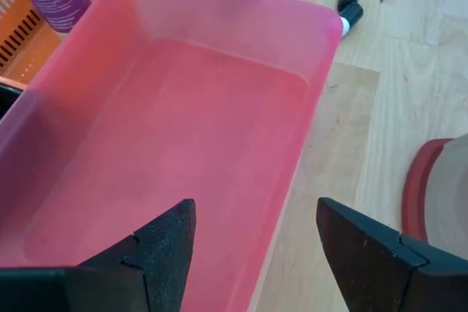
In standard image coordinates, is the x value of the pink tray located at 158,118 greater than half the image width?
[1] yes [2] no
2
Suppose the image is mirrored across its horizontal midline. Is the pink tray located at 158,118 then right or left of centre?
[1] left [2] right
1
